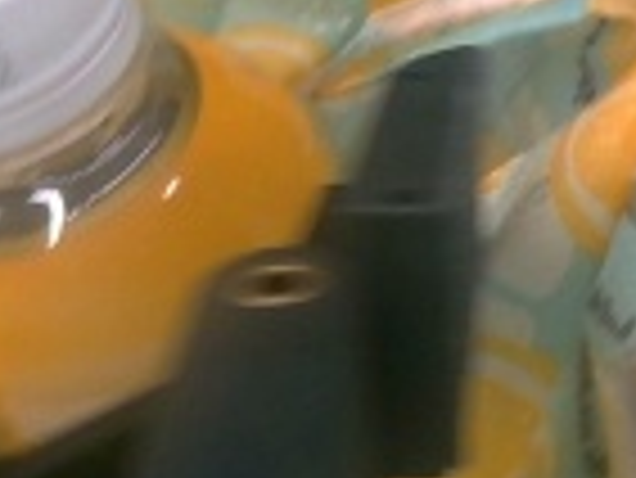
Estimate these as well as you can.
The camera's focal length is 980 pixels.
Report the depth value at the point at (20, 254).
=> I'd estimate 11.2cm.
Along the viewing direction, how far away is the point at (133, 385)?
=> About 10.7cm.
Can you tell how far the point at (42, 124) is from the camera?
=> It's roughly 10.3cm from the lens.
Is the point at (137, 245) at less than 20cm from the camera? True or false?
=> True
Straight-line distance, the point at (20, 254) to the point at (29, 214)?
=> Just about 0.5cm.
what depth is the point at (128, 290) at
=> Roughly 11.4cm.
